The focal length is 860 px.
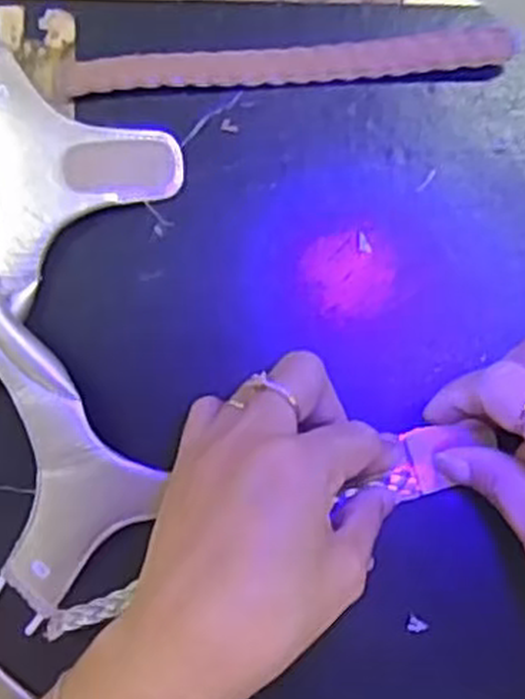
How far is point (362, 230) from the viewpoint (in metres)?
0.350

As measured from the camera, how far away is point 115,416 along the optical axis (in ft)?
1.119

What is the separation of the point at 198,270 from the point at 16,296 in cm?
7.2

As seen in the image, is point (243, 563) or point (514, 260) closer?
point (243, 563)

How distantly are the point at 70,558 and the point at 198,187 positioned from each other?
0.157m

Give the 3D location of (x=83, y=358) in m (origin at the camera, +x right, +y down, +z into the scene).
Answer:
(-0.071, 0.004, 0.343)

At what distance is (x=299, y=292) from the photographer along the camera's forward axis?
353 millimetres

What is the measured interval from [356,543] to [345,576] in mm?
15

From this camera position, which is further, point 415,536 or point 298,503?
point 415,536

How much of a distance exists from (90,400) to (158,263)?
0.061 metres

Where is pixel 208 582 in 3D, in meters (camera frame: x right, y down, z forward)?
(-0.017, 0.074, 0.266)

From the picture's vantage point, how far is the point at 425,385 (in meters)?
0.349

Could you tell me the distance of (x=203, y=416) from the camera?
32.1 centimetres

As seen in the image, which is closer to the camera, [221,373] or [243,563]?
[243,563]

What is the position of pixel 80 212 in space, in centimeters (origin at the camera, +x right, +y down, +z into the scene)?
(-7.1, -5.2, 34.5)

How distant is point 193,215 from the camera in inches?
13.82

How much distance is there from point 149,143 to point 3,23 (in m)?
0.072

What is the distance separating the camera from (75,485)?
13.37 inches

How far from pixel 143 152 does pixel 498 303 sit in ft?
0.494

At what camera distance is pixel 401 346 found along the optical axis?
0.350 m

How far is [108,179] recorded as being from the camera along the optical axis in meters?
0.346
